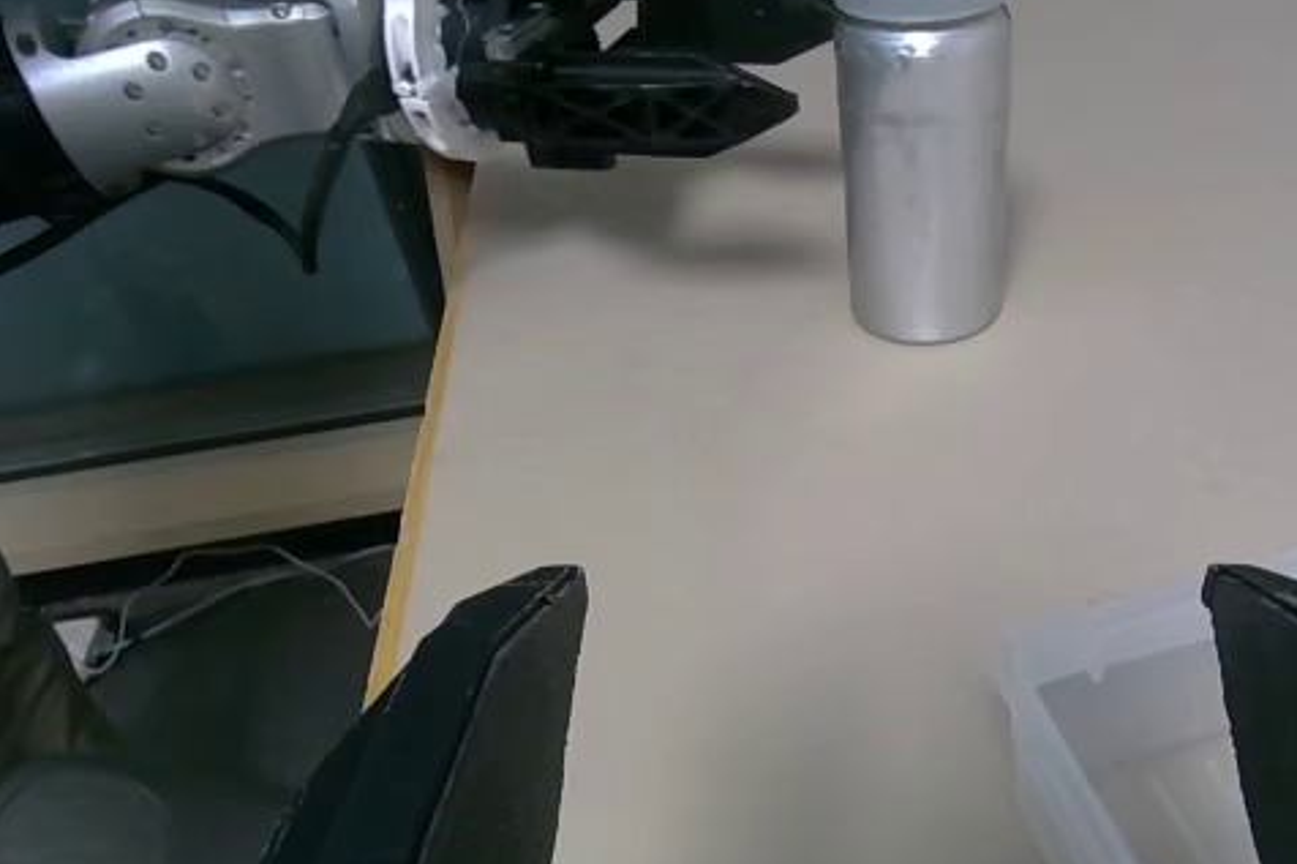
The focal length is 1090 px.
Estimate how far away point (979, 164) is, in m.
0.342
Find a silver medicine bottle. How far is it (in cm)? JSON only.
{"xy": [925, 23], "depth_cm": 31.1}
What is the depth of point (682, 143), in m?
0.333
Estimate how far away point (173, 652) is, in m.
1.443
